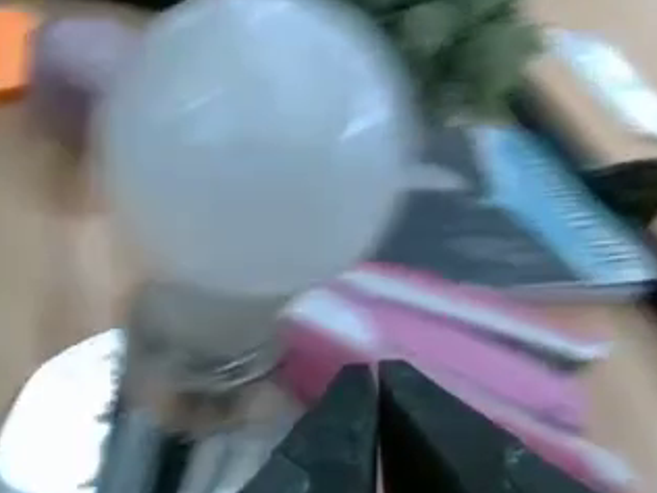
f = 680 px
Input: In terms of distance from the camera, by what margin does the spot at [104, 63] exceed the spot at [163, 215]? No need to be exact. Write numbers in words.
Output: One hundred ninety-one millimetres.
Input: What is the depth value of the spot at [7, 477]? No need to be exact. Write numbers in words.
Output: One hundred ninety-two millimetres.
Input: distance the spot at [377, 28] and the spot at [48, 489]
No need to be exact. Write numbers in words.
Output: Two hundred fourteen millimetres.
Input: Let me know how far beyond the spot at [163, 80] the spot at [377, 28] sits along the viewing direction. No need to be exact. Write numbers in words.
Output: One hundred sixty-eight millimetres.
